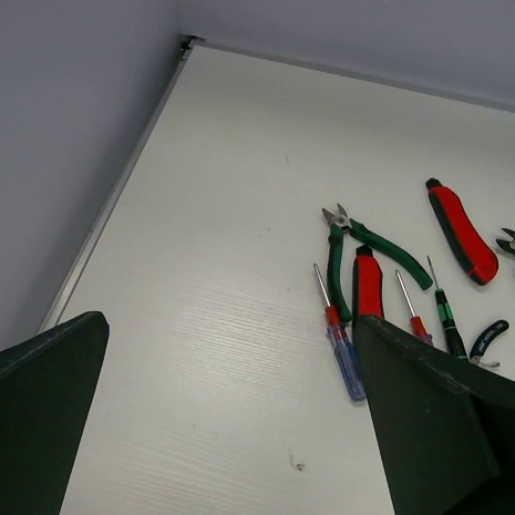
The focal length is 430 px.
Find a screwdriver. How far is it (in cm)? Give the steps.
Position in the image: (343, 348)
Edges: (315, 263), (361, 400)
Size in the image = √((361 - 315)² + (400 - 263)²) = 145 px
Physical size ≈ 15.6 cm
Distance from the camera = focal length · physical size / size in the image = 430 · 15.6 / 145 = 46.3 cm
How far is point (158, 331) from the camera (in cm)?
46.3
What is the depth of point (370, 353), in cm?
13.5
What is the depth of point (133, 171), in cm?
56.1
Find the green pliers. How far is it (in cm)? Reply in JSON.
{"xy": [341, 224], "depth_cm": 52.0}
